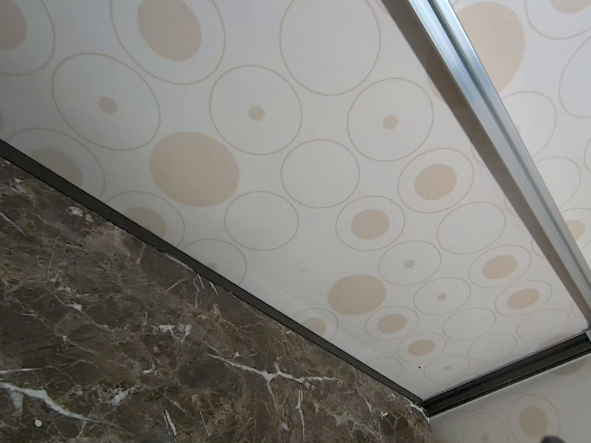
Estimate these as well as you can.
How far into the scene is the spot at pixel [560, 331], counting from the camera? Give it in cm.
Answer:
~72.8 centimeters
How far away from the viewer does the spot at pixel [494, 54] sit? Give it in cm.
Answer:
~40.0 centimeters
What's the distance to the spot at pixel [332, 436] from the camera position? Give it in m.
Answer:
~0.581 meters
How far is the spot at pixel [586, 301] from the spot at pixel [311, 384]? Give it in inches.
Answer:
~19.9 inches
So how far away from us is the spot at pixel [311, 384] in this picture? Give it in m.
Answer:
~0.607 meters
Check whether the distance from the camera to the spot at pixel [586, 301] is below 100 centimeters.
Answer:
yes
